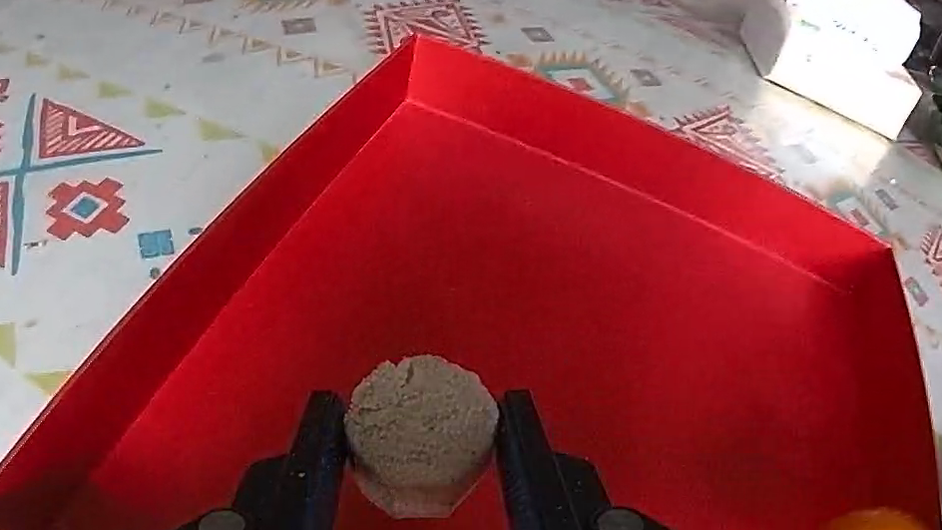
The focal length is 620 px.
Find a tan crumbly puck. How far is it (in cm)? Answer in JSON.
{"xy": [420, 439], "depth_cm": 10.5}
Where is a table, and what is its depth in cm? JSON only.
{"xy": [76, 75], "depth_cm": 25.2}
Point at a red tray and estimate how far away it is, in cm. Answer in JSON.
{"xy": [625, 274], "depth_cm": 21.7}
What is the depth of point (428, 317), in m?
0.188
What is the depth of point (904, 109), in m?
0.365
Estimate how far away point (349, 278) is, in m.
0.193
